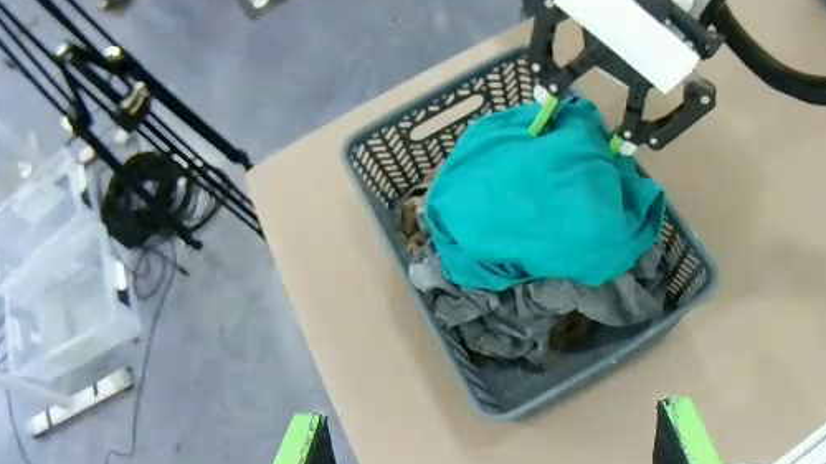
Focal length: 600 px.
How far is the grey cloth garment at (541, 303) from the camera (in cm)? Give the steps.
True size ≈ 19.8 cm
Endpoints: (428, 303), (661, 305)
Size in the image = √((661 - 428)² + (305 - 303)²) = 233 px
Distance from the camera = focal length · true size / size in the image = 600 · 19.8 / 233 = 51.0 cm
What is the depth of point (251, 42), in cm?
204.0
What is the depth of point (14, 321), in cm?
160.4
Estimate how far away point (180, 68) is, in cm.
207.3
